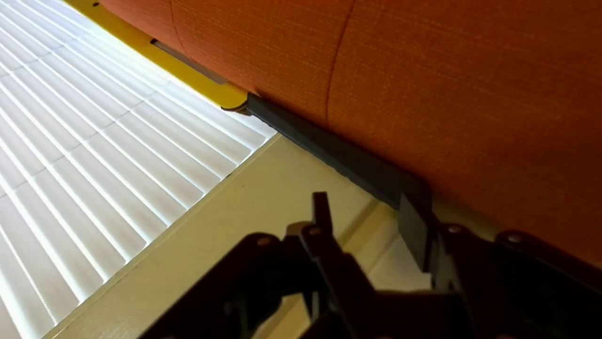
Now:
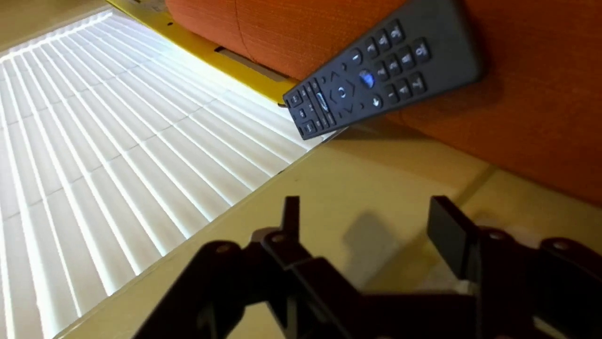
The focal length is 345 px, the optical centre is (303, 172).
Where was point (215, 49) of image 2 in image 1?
[150, 40]
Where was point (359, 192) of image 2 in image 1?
[297, 196]
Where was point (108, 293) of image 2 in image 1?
[79, 301]
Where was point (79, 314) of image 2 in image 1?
[55, 323]
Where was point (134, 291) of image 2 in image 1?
[106, 298]
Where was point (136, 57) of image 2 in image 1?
[56, 34]
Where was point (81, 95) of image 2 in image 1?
out of view
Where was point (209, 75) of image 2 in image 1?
[144, 61]
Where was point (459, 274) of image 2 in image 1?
on the gripper
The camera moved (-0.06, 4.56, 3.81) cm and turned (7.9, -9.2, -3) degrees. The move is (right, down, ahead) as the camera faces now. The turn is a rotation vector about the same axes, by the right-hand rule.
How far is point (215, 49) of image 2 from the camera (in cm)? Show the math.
Match in image 1: (150, 40)
Lens distortion: small
Corrected for the turn = (150, 40) rotated by (-7.9, 9.2, 3) degrees = (222, 92)
Disparity in y = 92 - 49 = 43 px
Pixels from centre = 92 - 172 = -80 px
Depth = (focal length * move down - pixels from centre * move ahead) / disparity = (345 * 4.56 - (-80) * 3.81) / 43 = (1573.2 - (-304.8)) / 43 = 1878 / 43 = 43.7 cm
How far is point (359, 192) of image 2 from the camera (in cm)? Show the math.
Match in image 1: (297, 196)
Lens distortion: small
Corrected for the turn = (297, 196) rotated by (-7.9, 9.2, 3) degrees = (351, 246)
Disparity in y = 246 - 192 = 54 px
Pixels from centre = 246 - 172 = 74 px
Depth = (focal length * move down - pixels from centre * move ahead) / disparity = (345 * 4.56 - 74 * 3.81) / 54 = (1573.2 - 281.94) / 54 = 1291.26 / 54 = 23.9 cm
